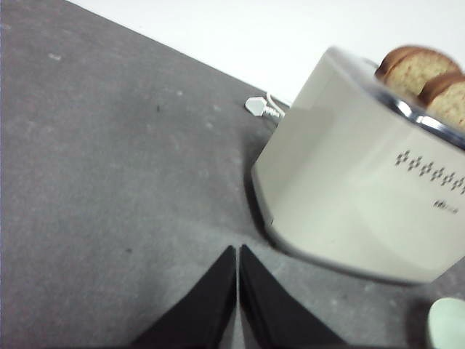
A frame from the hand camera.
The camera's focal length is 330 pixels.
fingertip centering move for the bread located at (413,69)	17.6 cm right; 5.4 cm up.
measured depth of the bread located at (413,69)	33.4 cm.
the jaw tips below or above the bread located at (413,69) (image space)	Below.
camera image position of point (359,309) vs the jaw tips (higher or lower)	Lower.
